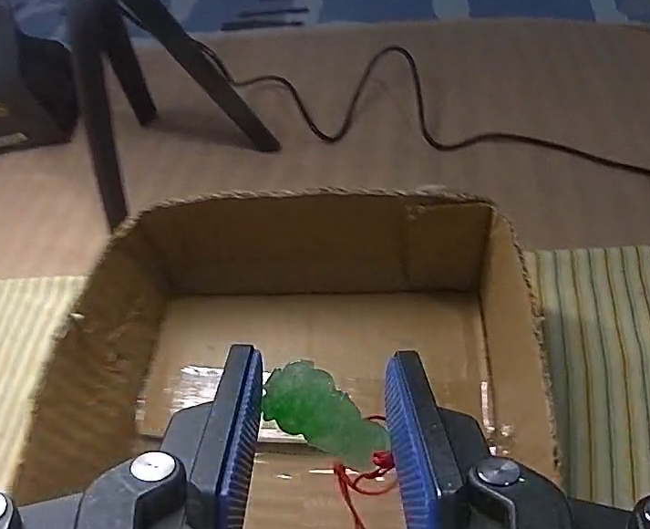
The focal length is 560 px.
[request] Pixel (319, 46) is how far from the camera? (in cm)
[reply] Maybe 43.1 cm.
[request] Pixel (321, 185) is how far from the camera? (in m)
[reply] Estimated at 0.335 m.
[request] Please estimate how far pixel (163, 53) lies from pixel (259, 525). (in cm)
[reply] My estimate is 41.0 cm.
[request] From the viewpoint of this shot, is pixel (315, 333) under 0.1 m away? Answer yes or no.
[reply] no
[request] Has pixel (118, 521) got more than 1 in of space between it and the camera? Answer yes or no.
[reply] yes
